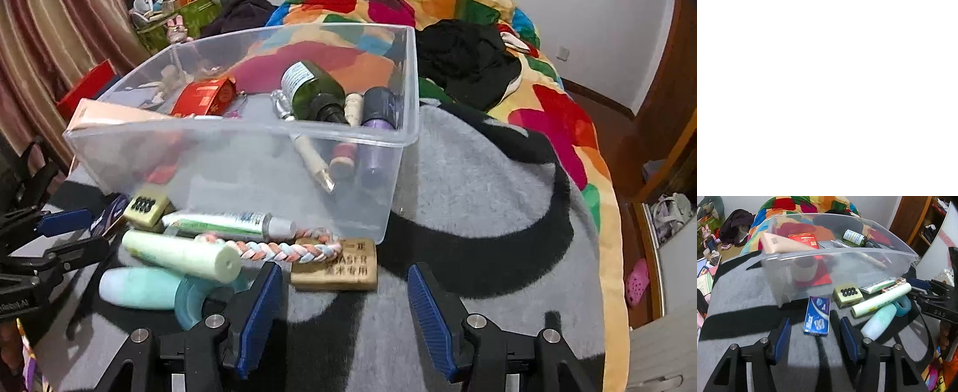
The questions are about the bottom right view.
Need depth of the blue packet at pixel (817,315) from the camera. Give it in centimeters. Digits only.
12.5
How wide must the gripper open to fit around the blue packet at pixel (817,315)? Give it in centimeters. Digits only.
2.7
